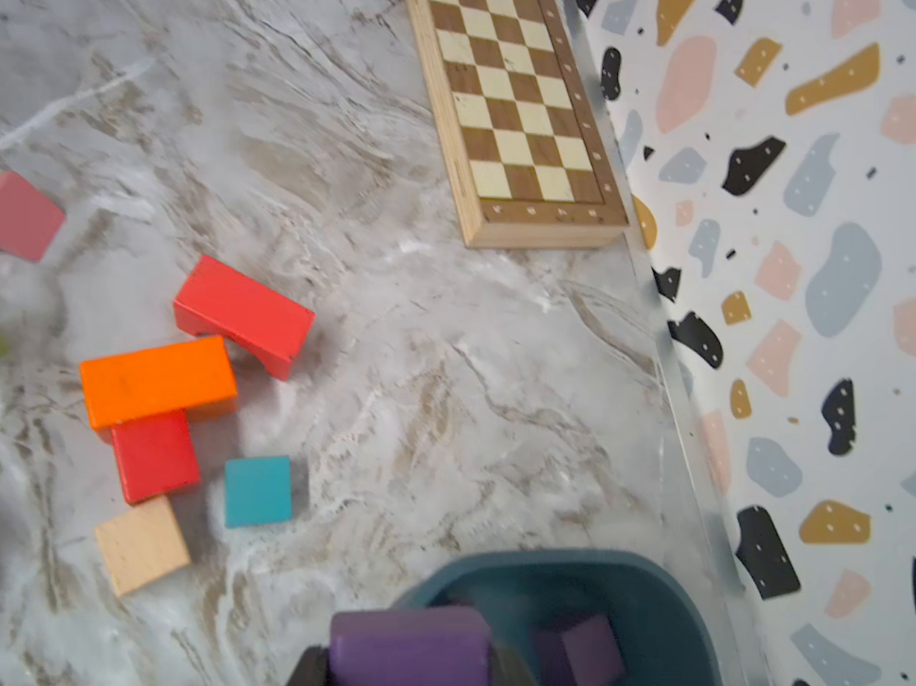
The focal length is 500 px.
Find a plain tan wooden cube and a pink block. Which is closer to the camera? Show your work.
Plain tan wooden cube: pixel (140, 541), depth ≈ 20.7 cm
Pink block: pixel (11, 217), depth ≈ 23.3 cm
Comparison: 20.7 < 23.3
Closer to the camera: plain tan wooden cube
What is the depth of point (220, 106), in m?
0.304
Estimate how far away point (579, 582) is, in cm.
26.9
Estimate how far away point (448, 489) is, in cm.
28.3
